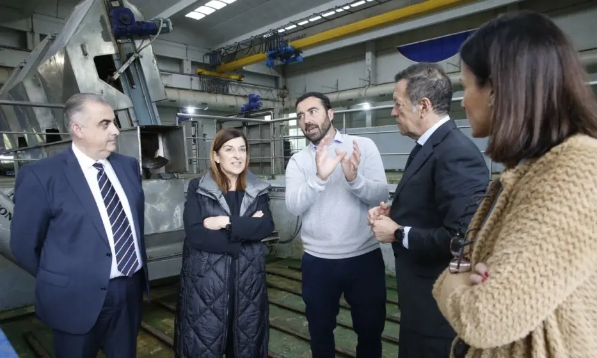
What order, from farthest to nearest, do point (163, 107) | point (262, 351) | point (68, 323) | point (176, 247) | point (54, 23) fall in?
point (163, 107), point (54, 23), point (176, 247), point (262, 351), point (68, 323)

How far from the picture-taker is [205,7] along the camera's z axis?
33.5 feet

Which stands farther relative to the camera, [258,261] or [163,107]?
[163,107]

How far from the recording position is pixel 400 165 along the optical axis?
6.14 m

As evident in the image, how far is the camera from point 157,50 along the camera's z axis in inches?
434

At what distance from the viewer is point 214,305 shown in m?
1.74

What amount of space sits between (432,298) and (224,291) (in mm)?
938

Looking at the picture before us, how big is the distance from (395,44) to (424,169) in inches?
403

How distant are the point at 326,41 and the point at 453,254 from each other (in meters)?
9.50

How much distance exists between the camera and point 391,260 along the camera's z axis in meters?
4.06

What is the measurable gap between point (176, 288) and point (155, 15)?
859 centimetres

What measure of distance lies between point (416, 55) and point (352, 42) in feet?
5.85

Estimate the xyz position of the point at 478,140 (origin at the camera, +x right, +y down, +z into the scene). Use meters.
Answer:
(2.49, -0.53, 5.12)

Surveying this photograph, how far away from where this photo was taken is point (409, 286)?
142 centimetres

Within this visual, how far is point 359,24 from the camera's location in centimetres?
875

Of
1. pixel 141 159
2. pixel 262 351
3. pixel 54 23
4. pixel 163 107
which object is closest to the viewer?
pixel 262 351

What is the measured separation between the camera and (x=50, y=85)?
3893mm

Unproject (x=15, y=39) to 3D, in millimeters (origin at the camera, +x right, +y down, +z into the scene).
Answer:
(-6826, -3375, 8914)

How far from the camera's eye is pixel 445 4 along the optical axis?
7.21 metres

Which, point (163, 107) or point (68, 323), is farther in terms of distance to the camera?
point (163, 107)

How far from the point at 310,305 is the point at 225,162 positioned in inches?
33.8

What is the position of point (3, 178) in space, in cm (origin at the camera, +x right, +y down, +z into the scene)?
(-405, -1, 507)

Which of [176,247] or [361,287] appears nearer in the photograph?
[361,287]
